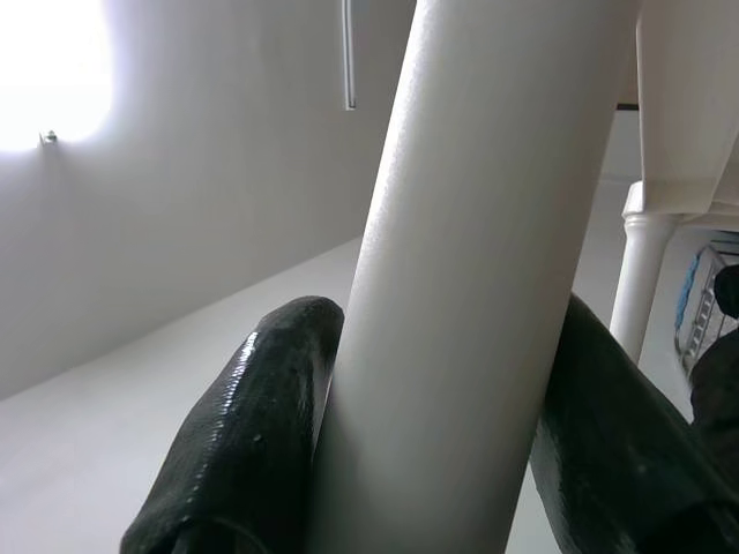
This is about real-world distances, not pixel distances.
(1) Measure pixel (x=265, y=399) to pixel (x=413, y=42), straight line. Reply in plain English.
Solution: A straight line from pixel (x=265, y=399) to pixel (x=413, y=42) would be 57 millimetres long.
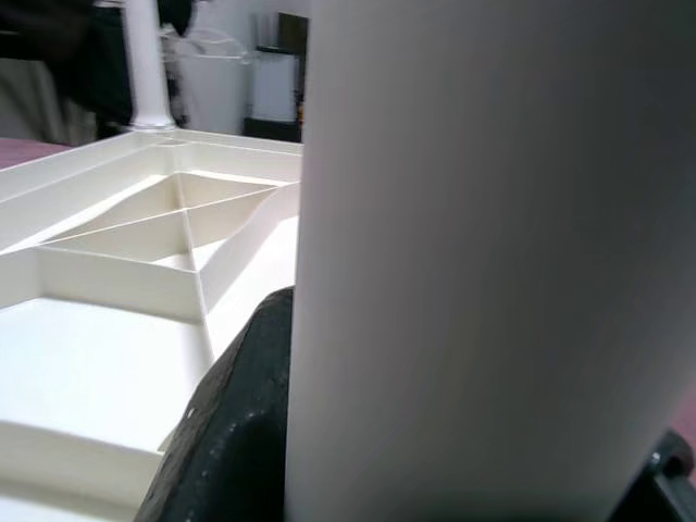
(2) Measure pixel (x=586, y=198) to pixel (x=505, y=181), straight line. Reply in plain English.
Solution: A straight line from pixel (x=586, y=198) to pixel (x=505, y=181) would be 9 millimetres long.
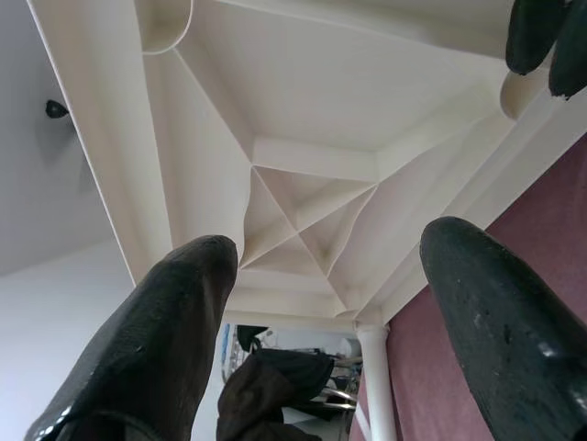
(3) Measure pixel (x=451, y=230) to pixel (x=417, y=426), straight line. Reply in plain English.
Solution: A straight line from pixel (x=451, y=230) to pixel (x=417, y=426) would be 491 millimetres long.
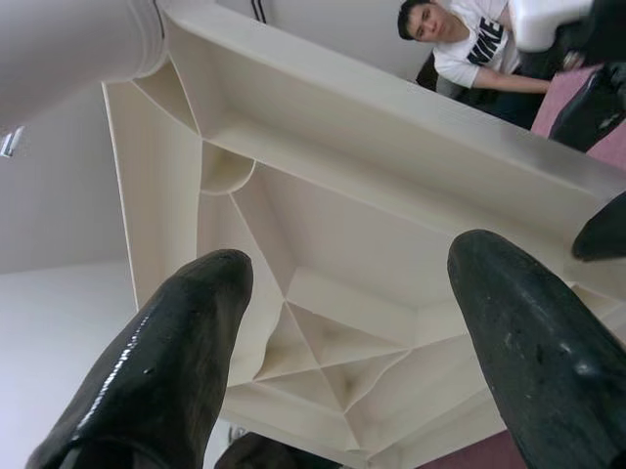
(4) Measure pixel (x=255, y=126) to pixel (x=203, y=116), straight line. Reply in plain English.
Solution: A straight line from pixel (x=255, y=126) to pixel (x=203, y=116) would be 23 millimetres long.
